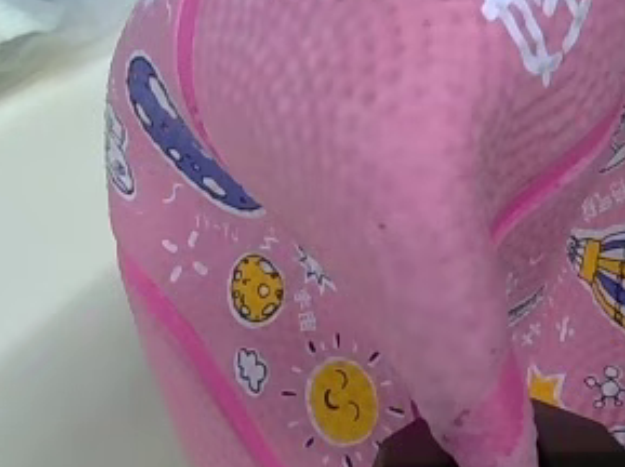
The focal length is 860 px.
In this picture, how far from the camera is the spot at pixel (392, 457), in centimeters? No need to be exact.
7 centimeters
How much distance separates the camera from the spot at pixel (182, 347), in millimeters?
141 millimeters
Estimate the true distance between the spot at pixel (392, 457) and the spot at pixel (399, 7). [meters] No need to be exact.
0.04 meters
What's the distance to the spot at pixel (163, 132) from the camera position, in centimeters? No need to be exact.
13 centimeters
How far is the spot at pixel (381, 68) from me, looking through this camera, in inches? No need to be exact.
3 inches
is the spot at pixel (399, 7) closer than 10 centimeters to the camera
Yes
